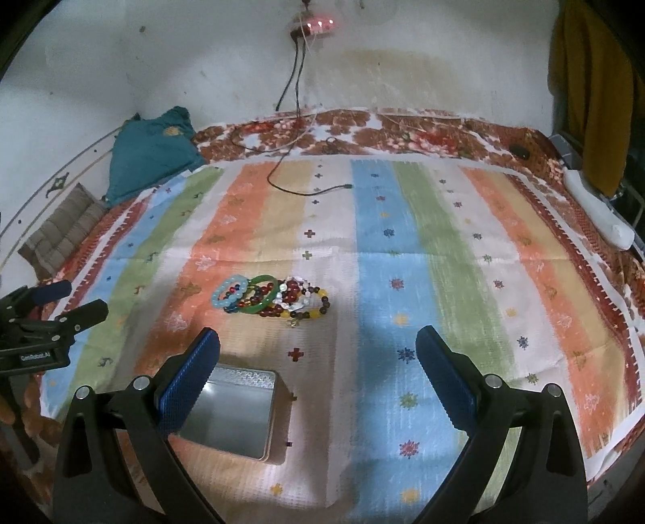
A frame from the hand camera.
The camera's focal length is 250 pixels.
range to the spot at 266,411: 237 millimetres
the spot at 138,208 vs the spot at 340,433 nearer: The spot at 340,433
sensor-to-spot at 265,269 distance: 398 millimetres
which nearer the spot at 148,173 vs the spot at 377,397: The spot at 377,397
depth to the spot at 273,156: 720 millimetres
Euclidean the spot at 138,208–the spot at 265,269: 537 millimetres
the spot at 266,411 distance from the spot at 377,397: 125 millimetres
